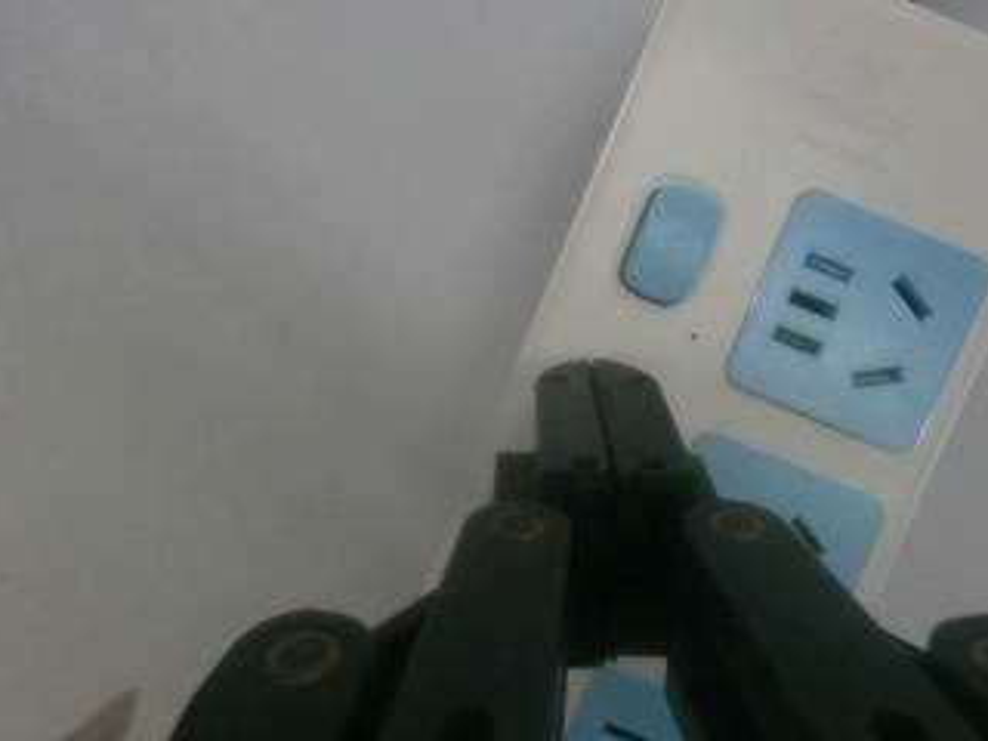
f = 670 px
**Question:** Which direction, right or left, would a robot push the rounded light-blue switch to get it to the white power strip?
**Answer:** Right

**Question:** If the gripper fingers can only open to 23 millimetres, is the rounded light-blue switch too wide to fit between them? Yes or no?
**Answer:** No

